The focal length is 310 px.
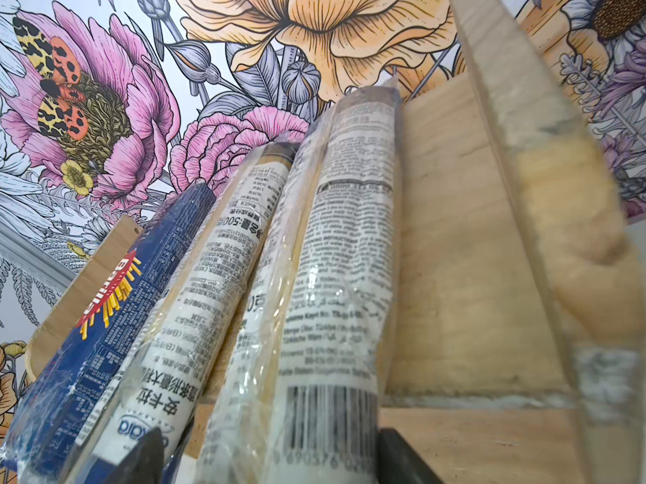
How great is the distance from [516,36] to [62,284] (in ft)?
2.820

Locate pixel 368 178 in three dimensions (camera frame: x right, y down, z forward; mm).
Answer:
(20, -28, 161)

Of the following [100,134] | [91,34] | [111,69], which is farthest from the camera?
[100,134]

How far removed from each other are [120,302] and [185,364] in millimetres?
122

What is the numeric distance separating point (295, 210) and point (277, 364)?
84 millimetres

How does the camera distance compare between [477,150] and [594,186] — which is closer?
[594,186]

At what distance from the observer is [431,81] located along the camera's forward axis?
0.459 metres

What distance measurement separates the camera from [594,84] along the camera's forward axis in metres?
0.472

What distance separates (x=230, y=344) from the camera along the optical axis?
0.177m

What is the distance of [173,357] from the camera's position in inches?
5.97

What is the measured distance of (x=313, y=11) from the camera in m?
0.404

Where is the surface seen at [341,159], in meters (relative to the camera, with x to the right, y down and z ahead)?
(0.008, -0.040, 0.176)

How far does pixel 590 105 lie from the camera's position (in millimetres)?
488

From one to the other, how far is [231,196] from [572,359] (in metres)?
0.203

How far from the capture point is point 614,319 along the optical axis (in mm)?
75

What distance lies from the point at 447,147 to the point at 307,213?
0.089m

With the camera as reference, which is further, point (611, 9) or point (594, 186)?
point (611, 9)

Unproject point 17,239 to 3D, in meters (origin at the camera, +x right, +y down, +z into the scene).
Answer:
(-0.665, -0.009, 0.581)

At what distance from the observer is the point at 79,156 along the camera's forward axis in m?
0.494

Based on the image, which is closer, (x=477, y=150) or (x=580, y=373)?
(x=580, y=373)

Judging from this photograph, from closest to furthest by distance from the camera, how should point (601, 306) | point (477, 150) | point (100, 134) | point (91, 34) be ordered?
point (601, 306)
point (477, 150)
point (91, 34)
point (100, 134)

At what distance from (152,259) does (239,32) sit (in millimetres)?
309

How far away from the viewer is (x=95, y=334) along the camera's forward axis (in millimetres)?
208
